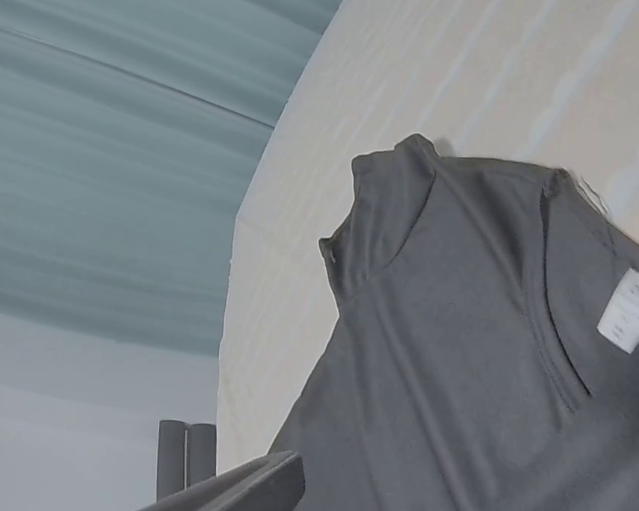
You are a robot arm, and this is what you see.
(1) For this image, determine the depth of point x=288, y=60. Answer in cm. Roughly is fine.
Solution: 148
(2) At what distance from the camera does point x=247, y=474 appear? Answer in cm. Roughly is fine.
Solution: 8
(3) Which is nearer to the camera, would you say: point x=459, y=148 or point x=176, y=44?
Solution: point x=459, y=148
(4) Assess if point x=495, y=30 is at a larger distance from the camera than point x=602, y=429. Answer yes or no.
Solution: Yes.
